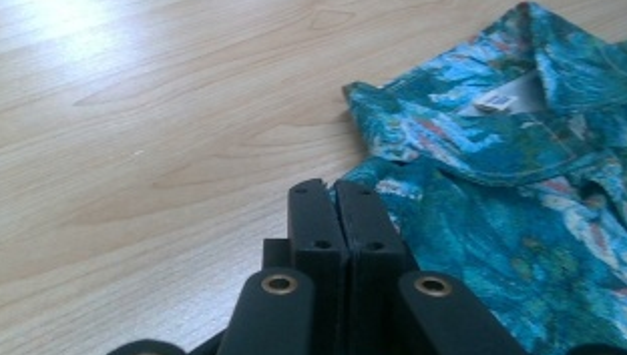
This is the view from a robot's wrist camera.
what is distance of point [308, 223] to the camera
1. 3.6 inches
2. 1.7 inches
1
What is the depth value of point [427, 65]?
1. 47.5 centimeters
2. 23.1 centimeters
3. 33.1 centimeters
2
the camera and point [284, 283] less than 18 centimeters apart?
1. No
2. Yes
2
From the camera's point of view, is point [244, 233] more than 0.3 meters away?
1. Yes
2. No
2
